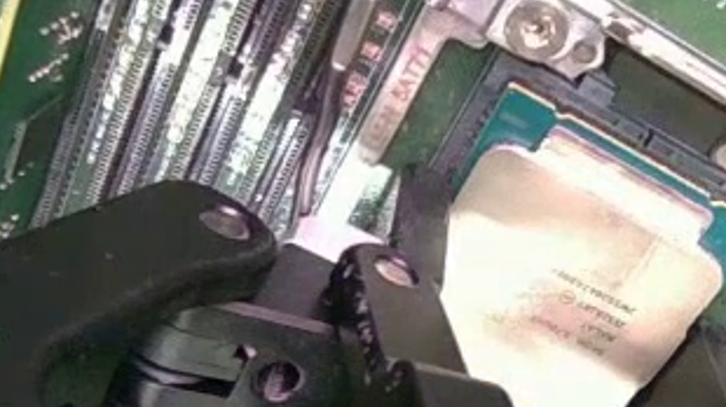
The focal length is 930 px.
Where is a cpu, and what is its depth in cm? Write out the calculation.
Pixel: (572, 274)
Edges: (450, 210), (679, 344)
Apparent size = sqrt((679 - 450)^2 + (344 - 210)^2) = 265 px
True size ≈ 4.2 cm
Distance = focal length * true size / apparent size = 930 * 4.2 / 265 = 14.7 cm
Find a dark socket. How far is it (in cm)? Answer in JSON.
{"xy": [631, 125], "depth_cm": 13.8}
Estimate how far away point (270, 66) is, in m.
0.136
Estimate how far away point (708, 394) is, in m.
0.135
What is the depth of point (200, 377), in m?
0.103
